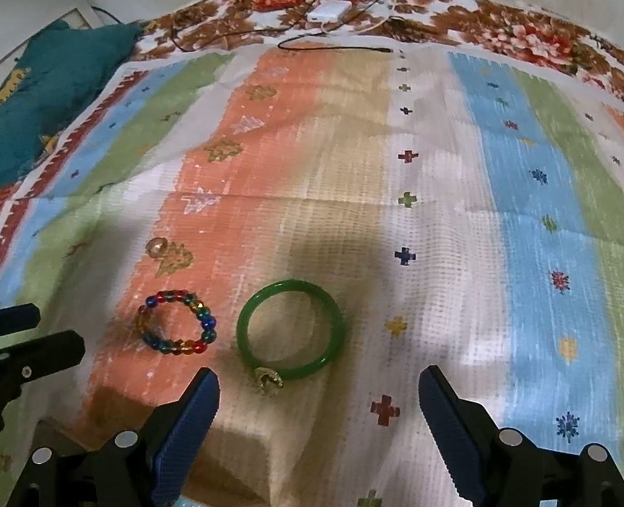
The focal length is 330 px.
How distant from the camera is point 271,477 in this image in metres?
0.16

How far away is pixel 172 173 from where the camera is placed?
0.33 meters

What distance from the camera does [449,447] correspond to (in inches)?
3.05

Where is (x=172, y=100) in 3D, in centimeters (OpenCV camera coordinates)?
(-22.4, -25.4, 45.4)

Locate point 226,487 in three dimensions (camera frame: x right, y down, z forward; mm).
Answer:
(-56, 145, 162)

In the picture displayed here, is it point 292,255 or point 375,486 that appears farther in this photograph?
point 292,255

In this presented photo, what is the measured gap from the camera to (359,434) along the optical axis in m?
0.17

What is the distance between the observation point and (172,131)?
39.2cm

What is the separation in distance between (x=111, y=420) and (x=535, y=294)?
34.0cm

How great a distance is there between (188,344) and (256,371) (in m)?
0.06

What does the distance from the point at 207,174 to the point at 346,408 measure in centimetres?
26.0

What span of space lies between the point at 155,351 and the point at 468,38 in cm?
73.9

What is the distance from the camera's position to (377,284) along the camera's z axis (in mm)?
232

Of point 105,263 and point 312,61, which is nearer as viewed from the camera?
point 105,263

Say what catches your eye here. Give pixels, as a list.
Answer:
- green bangle [291, 330]

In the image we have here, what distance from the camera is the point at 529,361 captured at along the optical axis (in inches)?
7.16

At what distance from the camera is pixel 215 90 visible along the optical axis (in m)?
0.44

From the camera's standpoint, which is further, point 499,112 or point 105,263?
point 499,112
